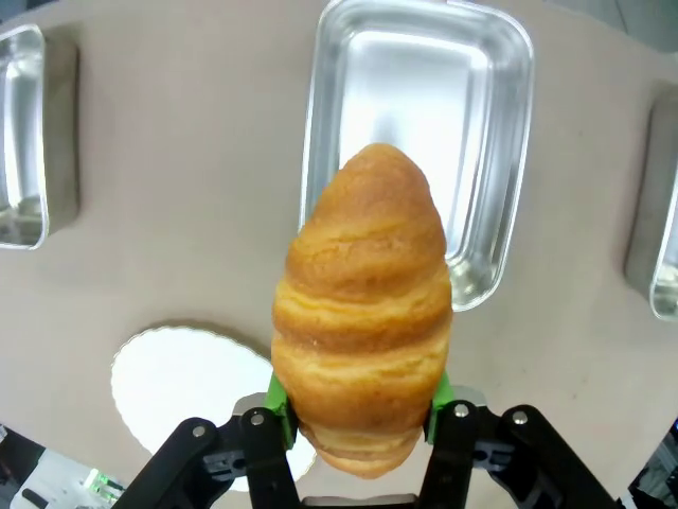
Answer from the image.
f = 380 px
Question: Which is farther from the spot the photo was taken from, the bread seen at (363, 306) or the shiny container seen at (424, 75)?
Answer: the shiny container

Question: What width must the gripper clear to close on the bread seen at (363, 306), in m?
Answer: about 0.057 m

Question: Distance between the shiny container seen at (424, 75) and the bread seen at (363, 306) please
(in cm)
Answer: about 19.7 cm

